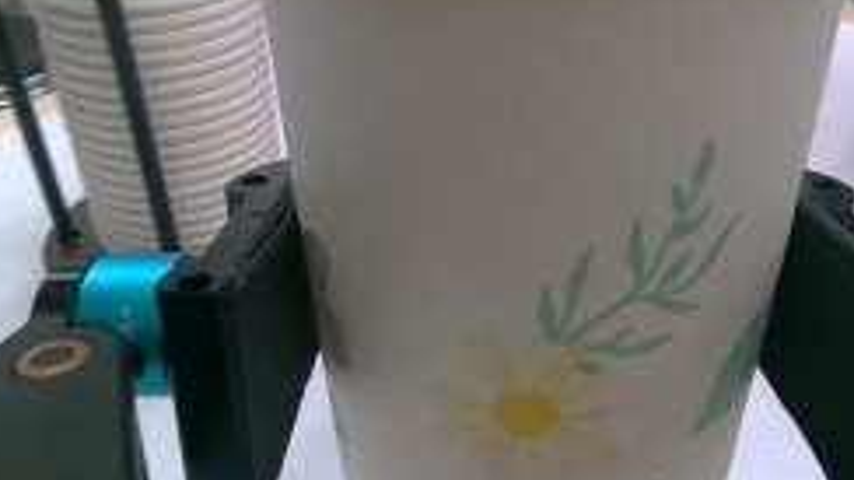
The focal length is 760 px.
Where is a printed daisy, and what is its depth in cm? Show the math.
Position in the image: (519, 418)
Edges: (435, 406), (600, 406)
Apparent size = 600 - 435 = 165 px
Physical size ~ 1.7 cm
Depth = focal length * physical size / apparent size = 760 * 1.7 / 165 = 7.8 cm
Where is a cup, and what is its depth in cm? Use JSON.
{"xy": [551, 54], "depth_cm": 5.8}
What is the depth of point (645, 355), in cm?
7.3
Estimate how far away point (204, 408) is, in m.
0.073
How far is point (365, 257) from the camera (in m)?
0.074
